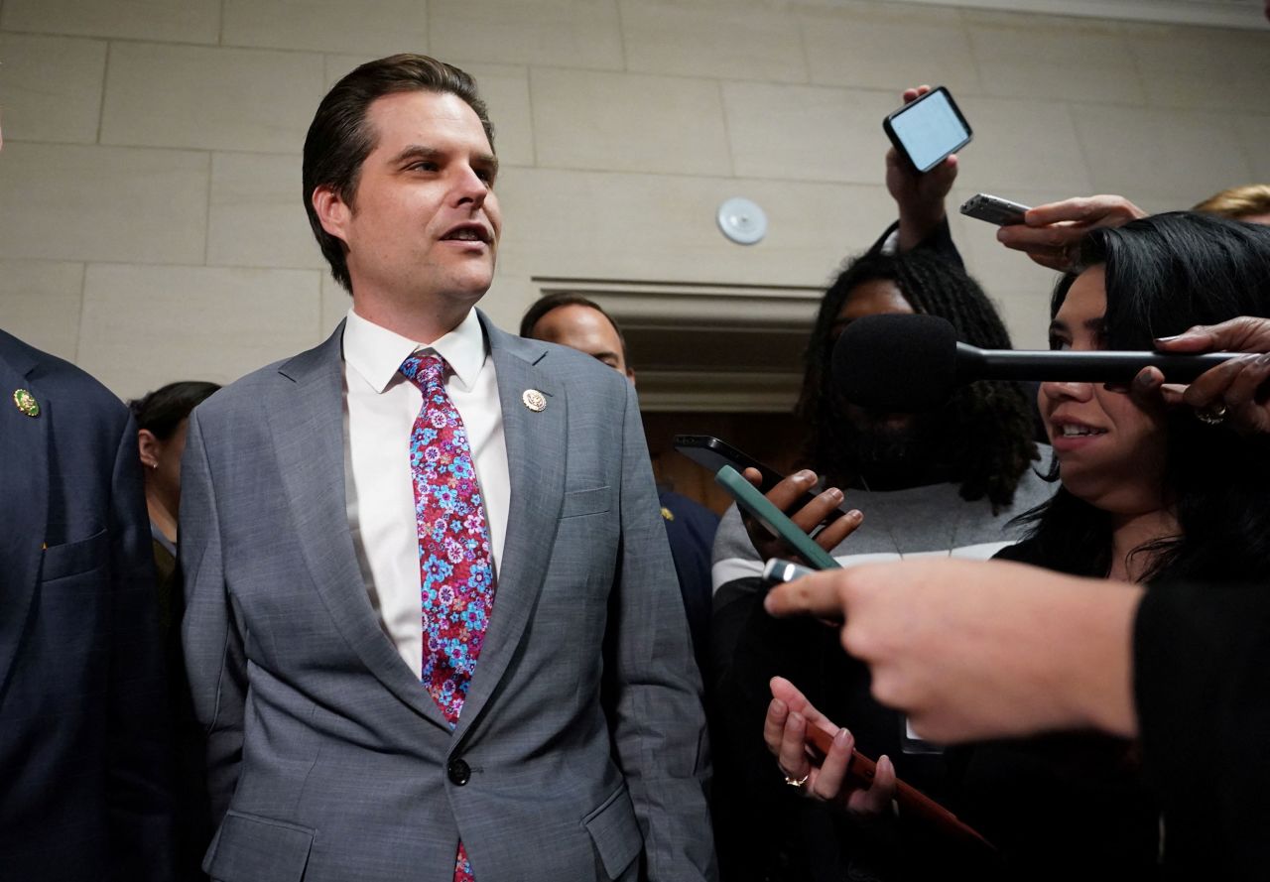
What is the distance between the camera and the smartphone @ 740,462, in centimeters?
139.0 cm
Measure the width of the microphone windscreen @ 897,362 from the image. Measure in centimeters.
6.9 cm
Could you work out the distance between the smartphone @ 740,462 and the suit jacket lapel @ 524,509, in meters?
0.195 m
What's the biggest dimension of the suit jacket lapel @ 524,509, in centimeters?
34.2 cm
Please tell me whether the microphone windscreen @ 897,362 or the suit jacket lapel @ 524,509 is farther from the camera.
The suit jacket lapel
